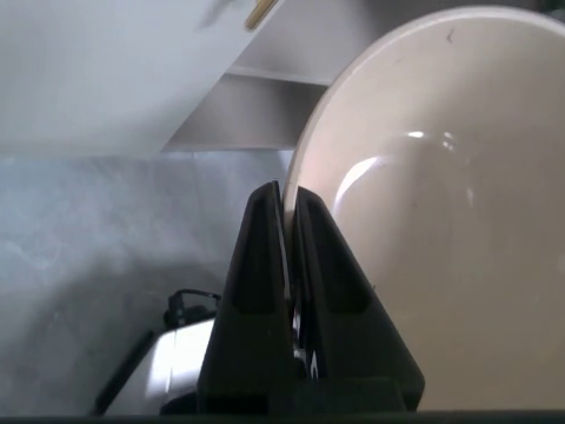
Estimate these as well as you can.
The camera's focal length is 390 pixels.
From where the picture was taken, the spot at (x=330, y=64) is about 59 cm away.
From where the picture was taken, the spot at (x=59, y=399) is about 65 cm away.
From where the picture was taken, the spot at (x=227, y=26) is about 35 cm away.
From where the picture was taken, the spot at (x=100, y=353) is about 70 cm away.
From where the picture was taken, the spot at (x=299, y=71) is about 55 cm away.
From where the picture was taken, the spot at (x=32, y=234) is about 66 cm away.
